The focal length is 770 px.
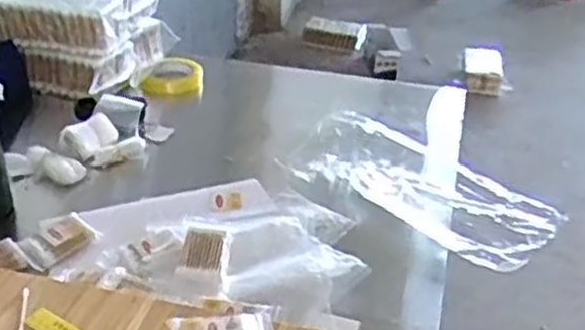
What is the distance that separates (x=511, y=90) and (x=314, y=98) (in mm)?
1236

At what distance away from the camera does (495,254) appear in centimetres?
102.5

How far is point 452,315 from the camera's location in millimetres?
1669

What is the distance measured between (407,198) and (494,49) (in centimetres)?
148.4

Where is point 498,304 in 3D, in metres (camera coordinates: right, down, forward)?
(0.459, 0.311, 1.720)

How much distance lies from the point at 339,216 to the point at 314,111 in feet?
1.268

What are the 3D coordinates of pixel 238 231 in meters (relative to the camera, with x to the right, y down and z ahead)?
(-0.072, 0.089, 1.031)

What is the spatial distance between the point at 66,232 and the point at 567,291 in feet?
3.978

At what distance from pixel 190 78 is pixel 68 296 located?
2.222 feet

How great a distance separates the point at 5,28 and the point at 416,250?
0.816 metres

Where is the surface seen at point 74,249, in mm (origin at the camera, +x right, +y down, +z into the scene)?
(-280, 108, 981)

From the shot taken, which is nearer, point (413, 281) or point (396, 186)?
point (413, 281)

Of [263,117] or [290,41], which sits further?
[290,41]

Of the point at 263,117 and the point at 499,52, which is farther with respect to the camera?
the point at 499,52

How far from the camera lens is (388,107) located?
1446 millimetres

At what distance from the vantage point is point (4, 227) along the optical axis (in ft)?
3.584

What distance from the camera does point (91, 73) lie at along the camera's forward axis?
1.350m

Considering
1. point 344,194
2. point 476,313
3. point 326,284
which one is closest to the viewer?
point 326,284

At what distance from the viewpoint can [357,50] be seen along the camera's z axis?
2.761 meters

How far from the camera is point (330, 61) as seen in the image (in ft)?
9.088

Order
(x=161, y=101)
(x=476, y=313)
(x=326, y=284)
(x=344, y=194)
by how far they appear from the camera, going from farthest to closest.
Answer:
1. (x=476, y=313)
2. (x=161, y=101)
3. (x=344, y=194)
4. (x=326, y=284)

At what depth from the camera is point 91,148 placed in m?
1.184

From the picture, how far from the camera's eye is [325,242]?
1040 mm
